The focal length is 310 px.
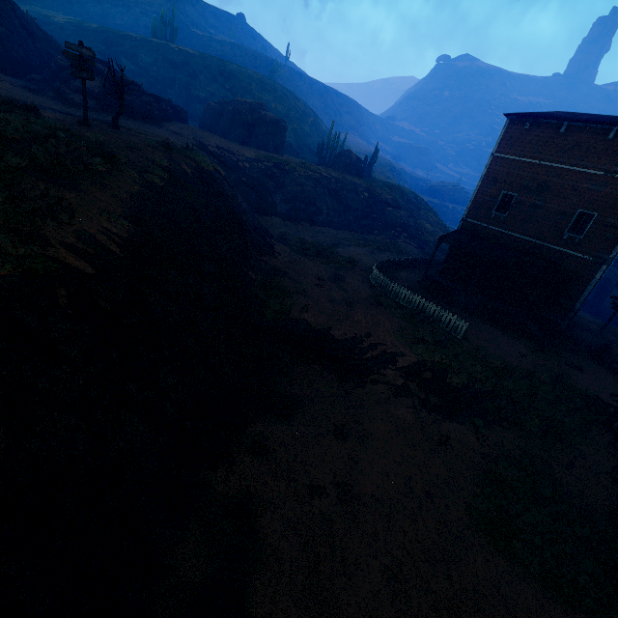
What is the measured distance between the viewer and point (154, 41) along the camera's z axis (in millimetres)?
54344

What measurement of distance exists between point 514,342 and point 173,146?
71.2ft

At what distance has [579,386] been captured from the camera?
1497 cm

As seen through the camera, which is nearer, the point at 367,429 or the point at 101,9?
the point at 367,429

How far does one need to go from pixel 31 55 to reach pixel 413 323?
39.4 m

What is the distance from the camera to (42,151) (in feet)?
33.8

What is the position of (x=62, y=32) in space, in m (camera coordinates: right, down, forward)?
(-40.94, -45.91, 51.28)

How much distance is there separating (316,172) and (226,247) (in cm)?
2527

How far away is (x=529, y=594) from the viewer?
8.01m

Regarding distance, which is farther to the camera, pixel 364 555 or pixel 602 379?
pixel 602 379

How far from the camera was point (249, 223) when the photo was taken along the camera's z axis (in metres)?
19.4

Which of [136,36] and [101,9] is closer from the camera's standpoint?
[136,36]

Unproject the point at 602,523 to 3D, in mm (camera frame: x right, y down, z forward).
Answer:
(9862, 7230, 10398)

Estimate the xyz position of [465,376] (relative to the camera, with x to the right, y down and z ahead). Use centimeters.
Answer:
(709, 303, 1396)

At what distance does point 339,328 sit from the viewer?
1511 centimetres

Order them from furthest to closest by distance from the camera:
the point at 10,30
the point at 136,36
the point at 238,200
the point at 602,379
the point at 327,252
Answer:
the point at 136,36, the point at 10,30, the point at 327,252, the point at 238,200, the point at 602,379

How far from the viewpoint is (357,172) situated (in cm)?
4362

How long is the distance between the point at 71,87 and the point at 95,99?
5.25 ft

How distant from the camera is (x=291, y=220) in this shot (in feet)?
102

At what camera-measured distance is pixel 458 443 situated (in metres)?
12.1

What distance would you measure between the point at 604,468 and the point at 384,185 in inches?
1522

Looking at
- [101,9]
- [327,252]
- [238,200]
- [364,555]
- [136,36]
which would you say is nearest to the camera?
[364,555]

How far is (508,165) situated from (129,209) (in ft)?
67.5
